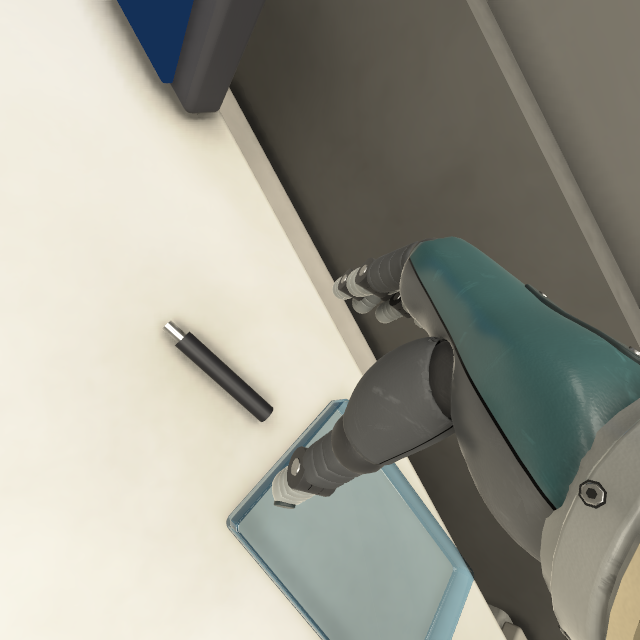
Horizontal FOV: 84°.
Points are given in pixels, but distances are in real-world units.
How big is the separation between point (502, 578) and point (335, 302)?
87.1 cm

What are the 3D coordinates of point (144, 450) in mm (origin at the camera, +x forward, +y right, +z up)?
(320, -160, -119)

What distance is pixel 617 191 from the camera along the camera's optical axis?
528 mm

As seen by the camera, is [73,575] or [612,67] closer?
[73,575]

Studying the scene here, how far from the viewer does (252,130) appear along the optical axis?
0.878m

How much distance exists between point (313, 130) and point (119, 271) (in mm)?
595

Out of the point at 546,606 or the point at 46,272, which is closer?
the point at 46,272

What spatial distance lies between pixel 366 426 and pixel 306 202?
842 mm

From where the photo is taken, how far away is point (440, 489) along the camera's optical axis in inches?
38.52

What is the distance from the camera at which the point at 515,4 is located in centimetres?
52.2

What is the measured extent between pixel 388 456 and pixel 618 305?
1.926 ft

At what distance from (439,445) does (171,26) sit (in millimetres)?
947

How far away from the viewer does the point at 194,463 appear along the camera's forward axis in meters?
0.340

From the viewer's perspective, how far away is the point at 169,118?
16.53 inches

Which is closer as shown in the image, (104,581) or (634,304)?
(104,581)

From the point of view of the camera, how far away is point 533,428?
67 mm

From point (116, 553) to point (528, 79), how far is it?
79.2cm

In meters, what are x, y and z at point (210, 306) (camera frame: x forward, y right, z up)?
(0.388, -0.121, 0.015)

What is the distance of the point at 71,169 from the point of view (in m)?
0.347

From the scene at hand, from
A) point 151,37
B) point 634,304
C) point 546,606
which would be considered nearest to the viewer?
point 151,37

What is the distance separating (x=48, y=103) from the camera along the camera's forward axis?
35.1cm

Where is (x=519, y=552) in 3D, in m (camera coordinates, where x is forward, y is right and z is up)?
(0.866, 0.490, -0.571)

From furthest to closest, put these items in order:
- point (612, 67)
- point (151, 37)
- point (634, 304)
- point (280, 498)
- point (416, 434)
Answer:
point (634, 304)
point (612, 67)
point (151, 37)
point (280, 498)
point (416, 434)
